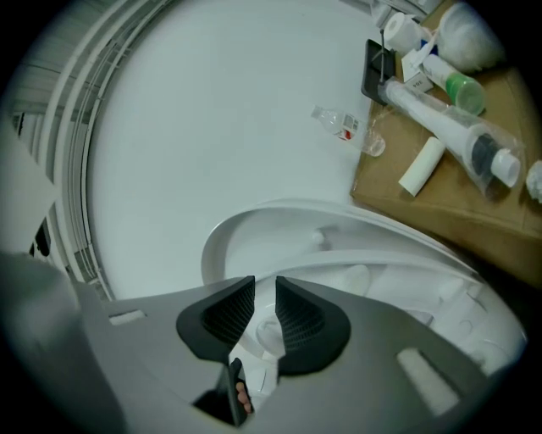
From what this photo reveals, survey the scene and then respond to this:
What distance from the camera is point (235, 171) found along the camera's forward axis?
40.5 cm

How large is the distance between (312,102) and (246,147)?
0.874 ft

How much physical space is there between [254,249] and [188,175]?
16.10 inches

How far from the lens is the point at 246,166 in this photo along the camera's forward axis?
398mm

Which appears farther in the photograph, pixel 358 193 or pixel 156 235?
pixel 156 235

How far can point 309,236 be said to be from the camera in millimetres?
175

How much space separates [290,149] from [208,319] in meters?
0.425

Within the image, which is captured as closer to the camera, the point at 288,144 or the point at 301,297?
the point at 301,297

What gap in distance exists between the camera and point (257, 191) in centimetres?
41.5

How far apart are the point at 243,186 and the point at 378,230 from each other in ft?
1.242

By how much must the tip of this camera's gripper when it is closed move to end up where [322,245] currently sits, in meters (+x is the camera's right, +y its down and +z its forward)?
(0.082, -0.010, 0.068)

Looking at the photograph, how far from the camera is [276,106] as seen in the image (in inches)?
13.27

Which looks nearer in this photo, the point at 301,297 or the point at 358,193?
the point at 301,297

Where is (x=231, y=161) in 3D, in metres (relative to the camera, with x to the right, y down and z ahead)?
(-0.129, -0.181, 0.398)

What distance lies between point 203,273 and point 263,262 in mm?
133

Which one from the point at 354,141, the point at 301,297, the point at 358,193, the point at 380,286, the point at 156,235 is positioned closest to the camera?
the point at 301,297

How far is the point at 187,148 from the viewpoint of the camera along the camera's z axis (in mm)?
397

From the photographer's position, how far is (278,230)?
18.5cm

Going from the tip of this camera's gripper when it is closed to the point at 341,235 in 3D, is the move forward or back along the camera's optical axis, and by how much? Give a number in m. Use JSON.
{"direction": "forward", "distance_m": 0.056}

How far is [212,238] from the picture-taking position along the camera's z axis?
0.681ft

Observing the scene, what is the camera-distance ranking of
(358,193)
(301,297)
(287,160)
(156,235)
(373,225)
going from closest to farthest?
(301,297) < (373,225) < (358,193) < (287,160) < (156,235)

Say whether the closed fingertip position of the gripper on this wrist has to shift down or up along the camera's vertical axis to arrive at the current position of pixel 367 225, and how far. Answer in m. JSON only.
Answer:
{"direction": "up", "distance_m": 0.041}

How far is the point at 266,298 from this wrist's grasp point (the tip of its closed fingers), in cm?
17.3

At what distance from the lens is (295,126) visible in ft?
1.152

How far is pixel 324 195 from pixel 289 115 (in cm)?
28.2

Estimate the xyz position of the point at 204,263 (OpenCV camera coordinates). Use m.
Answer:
(-0.129, 0.093, 0.227)

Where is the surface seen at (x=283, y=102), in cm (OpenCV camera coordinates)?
(4.1, -36.4, 33.0)
